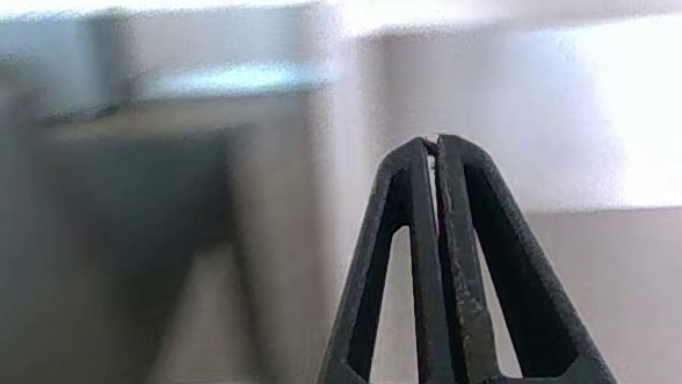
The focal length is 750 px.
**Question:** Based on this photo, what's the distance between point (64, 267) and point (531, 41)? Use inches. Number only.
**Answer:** 19.5

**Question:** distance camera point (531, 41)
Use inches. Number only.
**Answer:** 28.6

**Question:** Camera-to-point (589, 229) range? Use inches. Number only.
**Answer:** 31.0

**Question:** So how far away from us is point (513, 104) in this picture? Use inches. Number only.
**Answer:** 29.9

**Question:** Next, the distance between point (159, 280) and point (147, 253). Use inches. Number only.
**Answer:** 1.6

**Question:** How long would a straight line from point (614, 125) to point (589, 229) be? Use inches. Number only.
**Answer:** 4.4

